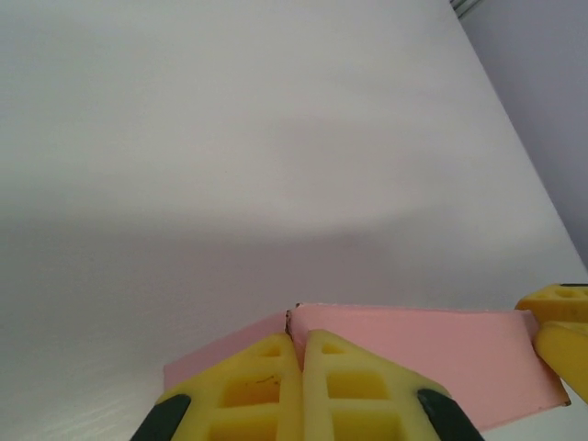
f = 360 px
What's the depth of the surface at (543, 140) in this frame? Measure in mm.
623

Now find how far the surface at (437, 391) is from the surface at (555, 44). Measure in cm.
76.0

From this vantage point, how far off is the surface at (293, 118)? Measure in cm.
28.1

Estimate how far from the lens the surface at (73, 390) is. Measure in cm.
14.1

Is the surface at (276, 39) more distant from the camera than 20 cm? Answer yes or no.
yes

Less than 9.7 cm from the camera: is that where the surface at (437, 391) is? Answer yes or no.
yes

